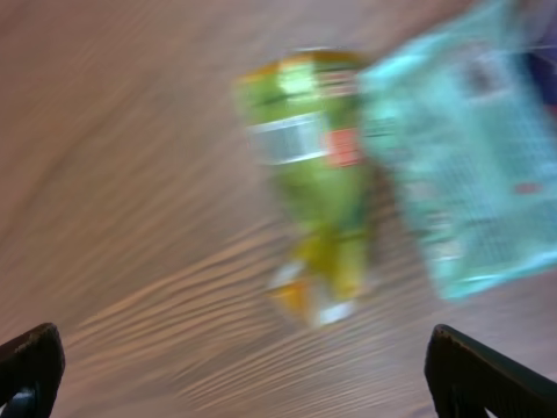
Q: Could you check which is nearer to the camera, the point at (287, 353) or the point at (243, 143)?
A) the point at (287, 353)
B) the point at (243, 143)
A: B)
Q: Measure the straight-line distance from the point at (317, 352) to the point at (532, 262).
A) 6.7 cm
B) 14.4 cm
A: B)
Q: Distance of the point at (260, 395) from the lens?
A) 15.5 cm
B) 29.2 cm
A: B)
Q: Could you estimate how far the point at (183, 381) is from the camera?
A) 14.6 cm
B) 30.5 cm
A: B)
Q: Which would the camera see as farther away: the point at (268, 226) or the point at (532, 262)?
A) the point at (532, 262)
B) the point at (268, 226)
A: B)
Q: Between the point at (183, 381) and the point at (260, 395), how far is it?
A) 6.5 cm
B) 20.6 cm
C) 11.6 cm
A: A)
